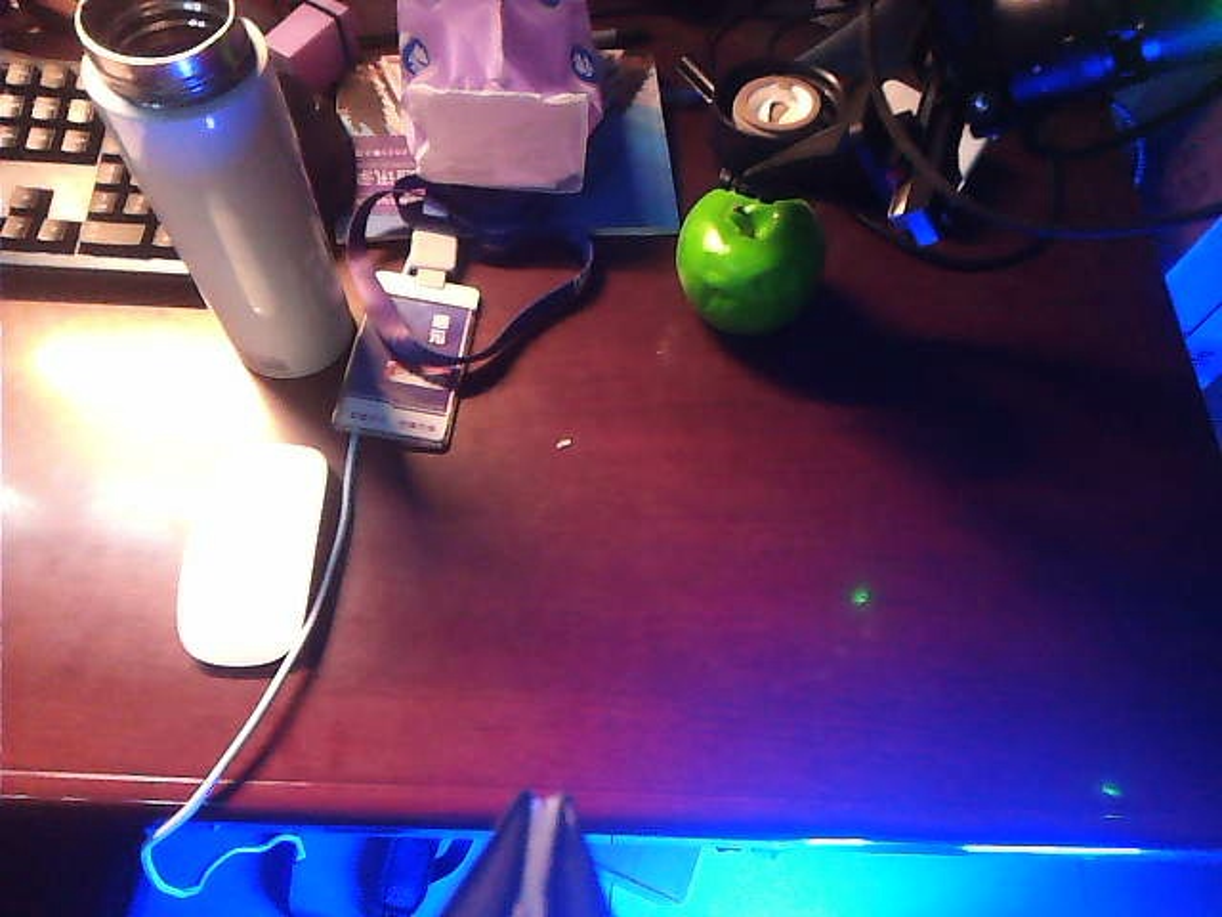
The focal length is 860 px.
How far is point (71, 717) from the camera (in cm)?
38.6
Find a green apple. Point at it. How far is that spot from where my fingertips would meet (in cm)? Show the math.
Where the fingertips would meet: pixel (542, 808), depth ≈ 9.5 cm
Green apple: pixel (749, 256), depth ≈ 45.4 cm
Forward = object depth − fingertip depth = 45.4 − 9.5 = 35.9 cm
Right of the fingertips ≈ 7.3 cm
Down from the fingertips ≈ -14.5 cm
Straight-line distance = √(forward² + right² + down²) = √(35.9² + 7.3² + (-14.5)²) = 39.4 cm
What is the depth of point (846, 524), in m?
0.46
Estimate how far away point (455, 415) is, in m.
0.47
